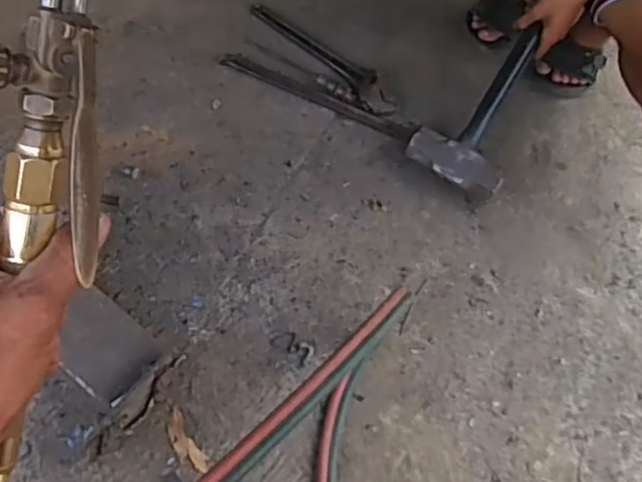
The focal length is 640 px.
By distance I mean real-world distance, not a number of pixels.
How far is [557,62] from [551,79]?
0.102 ft

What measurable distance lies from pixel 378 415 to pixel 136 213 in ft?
1.49

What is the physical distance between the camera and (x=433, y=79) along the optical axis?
1178 mm

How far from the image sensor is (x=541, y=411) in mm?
903

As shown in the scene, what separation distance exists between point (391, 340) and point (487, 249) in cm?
21.9

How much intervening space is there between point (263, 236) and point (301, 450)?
310 millimetres

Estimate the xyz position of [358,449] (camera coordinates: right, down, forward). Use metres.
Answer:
(0.041, 0.253, 0.840)

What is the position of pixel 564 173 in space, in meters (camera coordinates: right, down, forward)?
(0.401, -0.120, 1.100)

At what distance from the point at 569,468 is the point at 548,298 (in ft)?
0.76

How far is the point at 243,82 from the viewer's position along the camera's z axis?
111.8cm

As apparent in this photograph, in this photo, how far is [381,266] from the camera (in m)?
0.98

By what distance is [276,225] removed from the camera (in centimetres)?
98.8

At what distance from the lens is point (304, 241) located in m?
0.98

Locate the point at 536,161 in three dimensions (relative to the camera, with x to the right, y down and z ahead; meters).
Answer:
(0.360, -0.142, 1.109)

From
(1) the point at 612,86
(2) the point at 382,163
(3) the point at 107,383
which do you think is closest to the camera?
(3) the point at 107,383

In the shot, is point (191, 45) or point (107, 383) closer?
point (107, 383)

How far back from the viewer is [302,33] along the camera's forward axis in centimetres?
120.3

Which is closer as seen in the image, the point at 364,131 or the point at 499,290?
the point at 499,290

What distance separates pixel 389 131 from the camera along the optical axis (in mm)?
1098

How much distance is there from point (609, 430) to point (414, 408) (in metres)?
0.26

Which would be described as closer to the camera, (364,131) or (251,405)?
(251,405)

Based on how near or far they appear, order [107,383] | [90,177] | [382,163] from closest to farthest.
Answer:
[90,177]
[107,383]
[382,163]

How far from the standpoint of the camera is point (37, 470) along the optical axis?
0.77 meters
